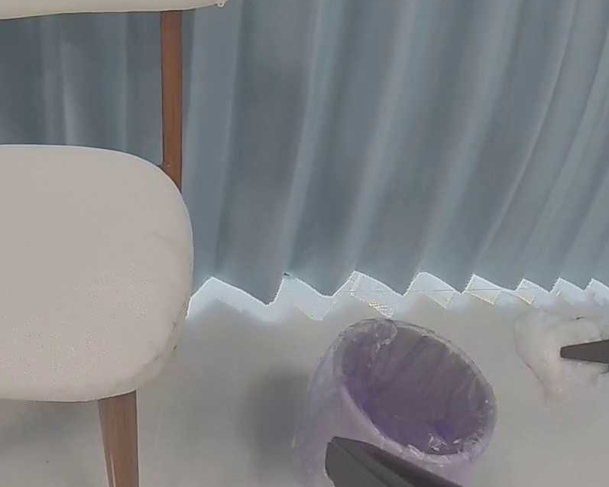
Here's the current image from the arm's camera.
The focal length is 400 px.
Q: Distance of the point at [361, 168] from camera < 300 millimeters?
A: no
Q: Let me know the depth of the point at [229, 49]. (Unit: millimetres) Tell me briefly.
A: Close to 650 millimeters.
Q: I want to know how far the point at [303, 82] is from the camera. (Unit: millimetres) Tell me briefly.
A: I'd say 666 millimeters.
